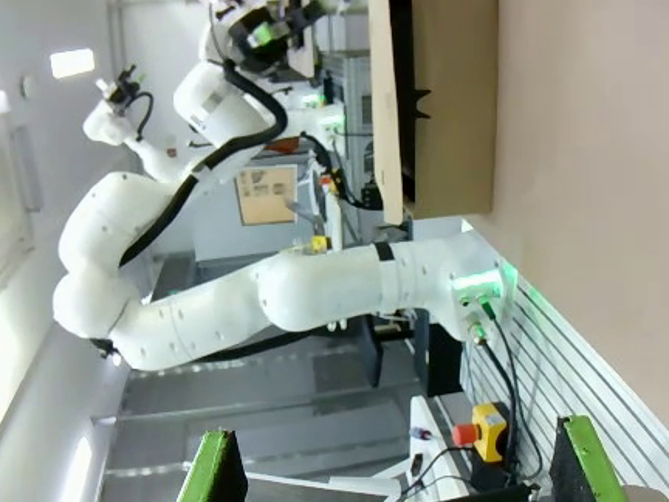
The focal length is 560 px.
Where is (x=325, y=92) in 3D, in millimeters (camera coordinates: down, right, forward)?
(-744, -44, 2576)

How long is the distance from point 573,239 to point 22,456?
2.94 metres

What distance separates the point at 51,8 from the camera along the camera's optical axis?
3.60m

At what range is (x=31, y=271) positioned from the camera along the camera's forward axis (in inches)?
118.42

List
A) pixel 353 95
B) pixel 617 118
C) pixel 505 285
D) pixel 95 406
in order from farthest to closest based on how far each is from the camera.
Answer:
pixel 95 406 → pixel 353 95 → pixel 505 285 → pixel 617 118

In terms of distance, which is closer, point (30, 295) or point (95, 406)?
point (30, 295)

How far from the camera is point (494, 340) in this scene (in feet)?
2.93

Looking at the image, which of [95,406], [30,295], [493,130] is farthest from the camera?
[95,406]

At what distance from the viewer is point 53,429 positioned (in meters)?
2.92

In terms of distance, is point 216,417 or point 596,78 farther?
point 216,417

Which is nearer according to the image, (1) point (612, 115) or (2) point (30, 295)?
(1) point (612, 115)

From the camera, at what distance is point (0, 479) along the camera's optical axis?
7.289 feet

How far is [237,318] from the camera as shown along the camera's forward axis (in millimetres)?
832

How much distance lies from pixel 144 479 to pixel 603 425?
349.1 cm

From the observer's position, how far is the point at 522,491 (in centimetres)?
61.3

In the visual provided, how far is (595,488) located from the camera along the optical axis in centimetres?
9.6

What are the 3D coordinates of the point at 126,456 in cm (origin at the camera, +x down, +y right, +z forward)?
(143.0, -149.7, 363.9)

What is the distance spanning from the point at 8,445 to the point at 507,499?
2.64m

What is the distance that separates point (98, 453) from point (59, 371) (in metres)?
0.70

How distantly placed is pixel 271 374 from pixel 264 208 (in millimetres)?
1638

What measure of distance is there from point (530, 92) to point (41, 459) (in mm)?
3135

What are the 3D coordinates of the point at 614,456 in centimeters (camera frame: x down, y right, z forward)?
(24.4, 33.7, 59.0)

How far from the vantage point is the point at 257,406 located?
4146mm
